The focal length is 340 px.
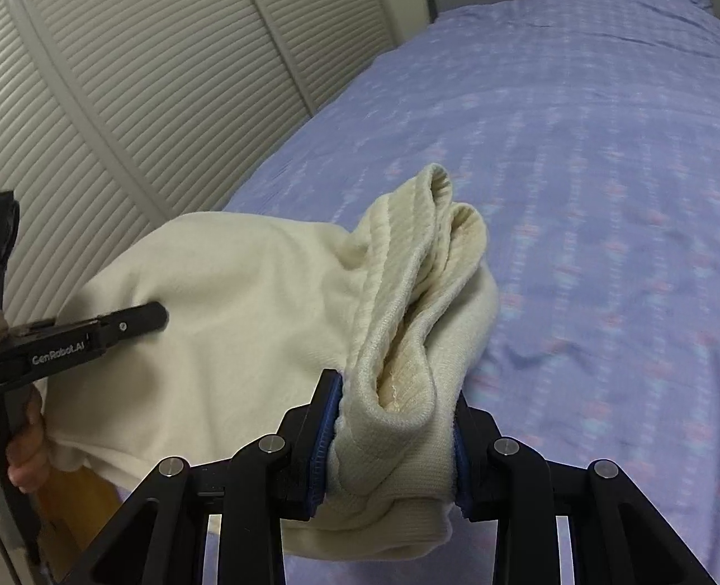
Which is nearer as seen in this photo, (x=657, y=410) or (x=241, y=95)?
(x=657, y=410)

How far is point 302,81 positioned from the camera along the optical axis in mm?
1339

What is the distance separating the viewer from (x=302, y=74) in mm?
1324

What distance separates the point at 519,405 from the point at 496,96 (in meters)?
0.53

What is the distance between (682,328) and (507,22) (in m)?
1.13

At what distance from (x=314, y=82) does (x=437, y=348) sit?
165.1 cm

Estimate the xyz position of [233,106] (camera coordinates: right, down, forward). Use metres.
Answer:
(-0.508, -0.713, 1.132)

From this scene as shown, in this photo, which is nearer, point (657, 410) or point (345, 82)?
point (657, 410)

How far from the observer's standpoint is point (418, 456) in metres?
0.08

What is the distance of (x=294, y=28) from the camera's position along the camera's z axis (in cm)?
118.4

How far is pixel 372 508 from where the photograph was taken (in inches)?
3.31

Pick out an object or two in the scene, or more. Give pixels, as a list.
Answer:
- bunched ribbed waistband (417, 293)

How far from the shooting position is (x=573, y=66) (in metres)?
0.50

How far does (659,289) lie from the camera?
223 mm

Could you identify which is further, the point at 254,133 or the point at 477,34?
the point at 254,133

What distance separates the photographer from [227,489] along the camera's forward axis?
0.199 feet

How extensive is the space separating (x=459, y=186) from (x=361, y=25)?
5.639 ft

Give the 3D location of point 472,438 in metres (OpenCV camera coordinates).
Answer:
(0.029, 0.038, 0.081)
